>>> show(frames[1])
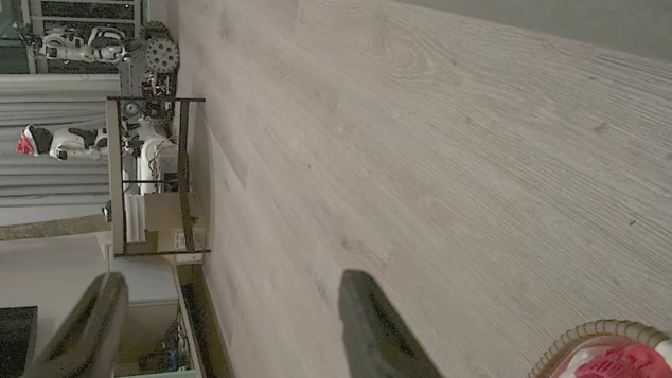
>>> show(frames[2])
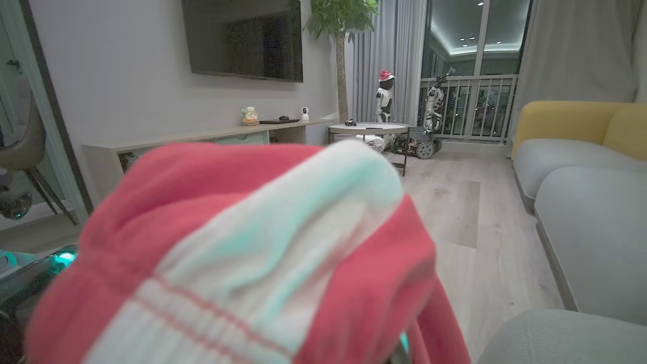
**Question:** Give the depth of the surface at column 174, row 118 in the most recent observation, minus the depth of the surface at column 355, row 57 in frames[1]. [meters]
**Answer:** 0.66

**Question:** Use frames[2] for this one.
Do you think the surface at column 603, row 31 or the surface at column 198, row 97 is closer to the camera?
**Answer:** surface at column 198, row 97

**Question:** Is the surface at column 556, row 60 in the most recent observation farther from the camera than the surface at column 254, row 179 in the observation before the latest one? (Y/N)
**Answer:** Y

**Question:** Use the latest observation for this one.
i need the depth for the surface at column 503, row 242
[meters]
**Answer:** 1.23

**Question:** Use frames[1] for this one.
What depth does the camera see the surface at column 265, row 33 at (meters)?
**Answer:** 1.53

